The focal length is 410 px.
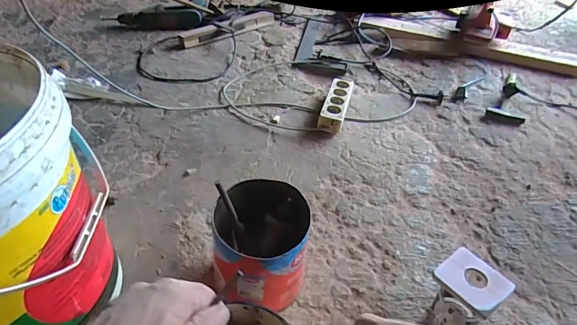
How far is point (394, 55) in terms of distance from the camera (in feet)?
4.095

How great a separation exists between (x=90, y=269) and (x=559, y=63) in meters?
1.302

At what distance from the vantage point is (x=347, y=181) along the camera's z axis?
2.861 feet

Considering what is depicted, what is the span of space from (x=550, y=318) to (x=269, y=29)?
108.9 centimetres

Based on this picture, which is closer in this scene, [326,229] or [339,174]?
[326,229]

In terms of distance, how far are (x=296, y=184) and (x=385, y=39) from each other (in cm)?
64.9

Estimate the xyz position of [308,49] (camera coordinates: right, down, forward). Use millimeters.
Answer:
(62, -351, 1279)

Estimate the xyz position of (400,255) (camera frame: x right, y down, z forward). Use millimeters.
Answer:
(201, 167, 740)

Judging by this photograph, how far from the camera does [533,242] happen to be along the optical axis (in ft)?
2.542

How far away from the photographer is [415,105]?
108.9cm

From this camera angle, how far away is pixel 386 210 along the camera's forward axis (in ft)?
2.691

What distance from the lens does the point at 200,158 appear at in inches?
35.45

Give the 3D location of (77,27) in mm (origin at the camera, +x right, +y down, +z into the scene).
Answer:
(-672, -430, 1312)

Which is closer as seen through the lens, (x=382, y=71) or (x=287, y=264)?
(x=287, y=264)

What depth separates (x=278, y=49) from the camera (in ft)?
4.159

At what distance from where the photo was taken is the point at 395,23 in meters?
1.346

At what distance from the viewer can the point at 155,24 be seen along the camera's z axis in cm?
130.3

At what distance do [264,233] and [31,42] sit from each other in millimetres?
1047

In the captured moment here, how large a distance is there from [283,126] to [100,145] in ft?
1.379

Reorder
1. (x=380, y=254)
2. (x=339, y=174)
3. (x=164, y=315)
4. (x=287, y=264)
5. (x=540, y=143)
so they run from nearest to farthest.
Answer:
(x=164, y=315) → (x=287, y=264) → (x=380, y=254) → (x=339, y=174) → (x=540, y=143)

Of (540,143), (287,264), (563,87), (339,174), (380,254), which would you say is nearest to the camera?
(287,264)

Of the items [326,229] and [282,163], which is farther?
[282,163]

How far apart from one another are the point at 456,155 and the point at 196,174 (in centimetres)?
59.6
